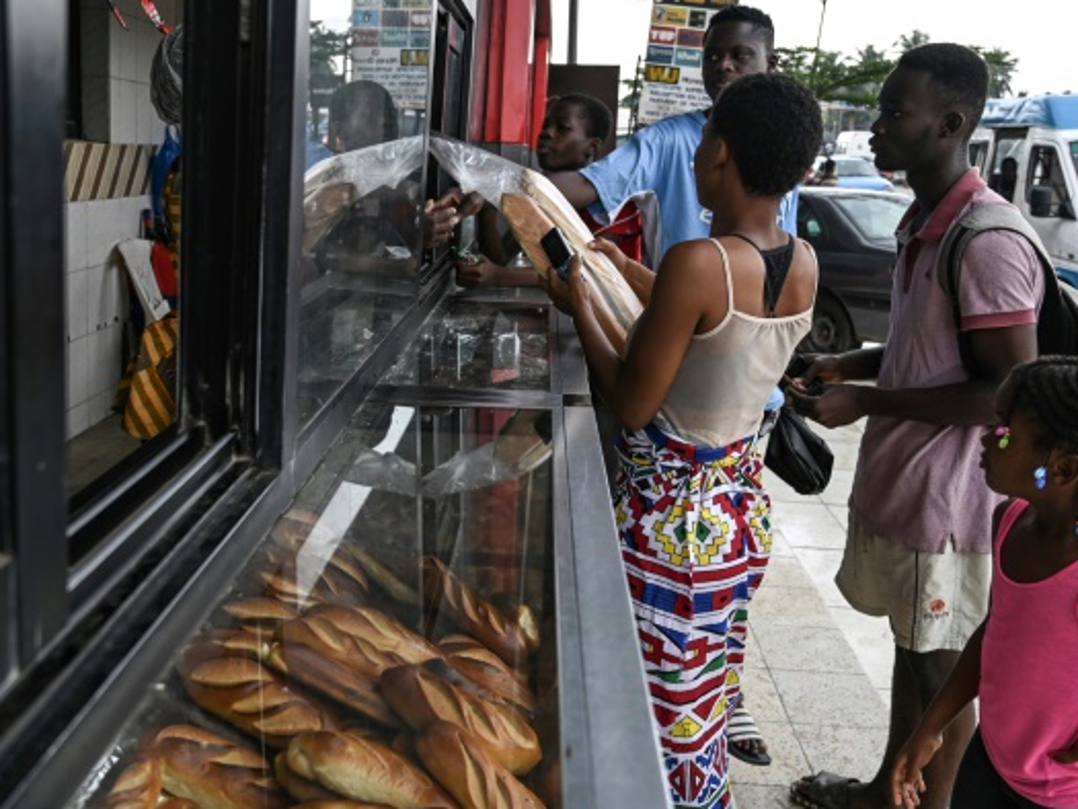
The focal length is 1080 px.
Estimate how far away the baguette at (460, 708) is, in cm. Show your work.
Opposite edges: (386, 670), (534, 767)
Physical size ≈ 20.5 cm
Size in the image = √((534 - 386)² + (767 - 670)²) = 177 px
Depth = focal length × physical size / size in the image = 1080 × 20.5 / 177 = 125.1 cm
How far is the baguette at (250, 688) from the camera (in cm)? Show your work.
Opposite edges: (187, 650), (335, 729)
Physical size ≈ 18.9 cm
Size in the image = √((335 - 187)² + (729 - 650)²) = 168 px
Depth = focal length × physical size / size in the image = 1080 × 18.9 / 168 = 121.5 cm
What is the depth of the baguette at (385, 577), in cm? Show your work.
Opposite edges: (340, 545), (420, 604)
Physical size ≈ 15.1 cm
Size in the image = √((420 - 340)² + (604 - 545)²) = 99 px
Depth = focal length × physical size / size in the image = 1080 × 15.1 / 99 = 164.7 cm
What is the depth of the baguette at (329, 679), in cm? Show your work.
Opposite edges: (276, 653), (390, 710)
Physical size ≈ 15.5 cm
Size in the image = √((390 - 276)² + (710 - 653)²) = 127 px
Depth = focal length × physical size / size in the image = 1080 × 15.5 / 127 = 131.8 cm
